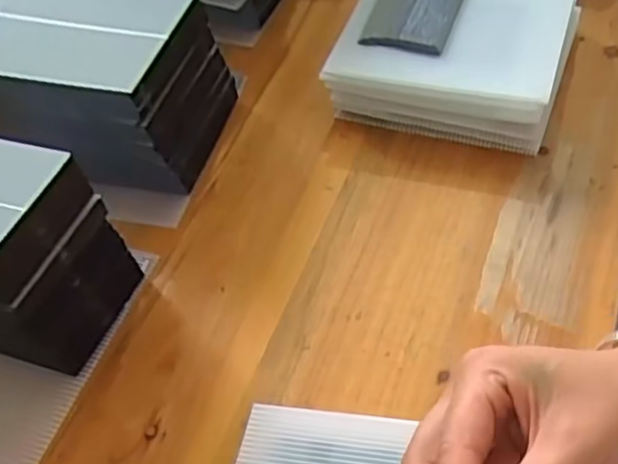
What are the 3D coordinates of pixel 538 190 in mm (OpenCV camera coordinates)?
(165, -30, 439)

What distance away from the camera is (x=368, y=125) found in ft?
1.666

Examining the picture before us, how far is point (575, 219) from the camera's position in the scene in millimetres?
417

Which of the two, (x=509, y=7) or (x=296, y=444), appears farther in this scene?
(x=509, y=7)

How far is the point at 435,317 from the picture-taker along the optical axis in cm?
39.0

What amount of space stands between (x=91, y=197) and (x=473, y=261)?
0.230 metres

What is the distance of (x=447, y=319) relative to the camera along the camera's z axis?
1.270 feet

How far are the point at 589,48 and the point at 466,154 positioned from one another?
15.4cm

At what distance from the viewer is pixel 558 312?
0.375 meters

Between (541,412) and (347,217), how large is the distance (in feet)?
0.840

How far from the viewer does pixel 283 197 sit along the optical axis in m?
0.481

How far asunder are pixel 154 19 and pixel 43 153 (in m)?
0.134

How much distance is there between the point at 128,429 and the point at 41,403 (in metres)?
0.059

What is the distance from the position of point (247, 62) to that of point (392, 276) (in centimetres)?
24.7

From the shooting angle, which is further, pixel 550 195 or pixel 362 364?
pixel 550 195

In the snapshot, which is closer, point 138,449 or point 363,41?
point 138,449

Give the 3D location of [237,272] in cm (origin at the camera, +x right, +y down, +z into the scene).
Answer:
(-4.4, 2.9, 43.8)

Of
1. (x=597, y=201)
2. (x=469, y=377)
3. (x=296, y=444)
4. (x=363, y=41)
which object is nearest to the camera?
(x=469, y=377)

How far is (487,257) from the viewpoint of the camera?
41.1 cm

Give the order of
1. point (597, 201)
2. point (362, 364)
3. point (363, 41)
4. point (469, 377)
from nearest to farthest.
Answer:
point (469, 377) < point (362, 364) < point (597, 201) < point (363, 41)

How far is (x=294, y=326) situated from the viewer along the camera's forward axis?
0.407m

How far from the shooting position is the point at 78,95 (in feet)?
1.435

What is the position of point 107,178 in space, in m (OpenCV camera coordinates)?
(-0.136, -0.033, 0.496)
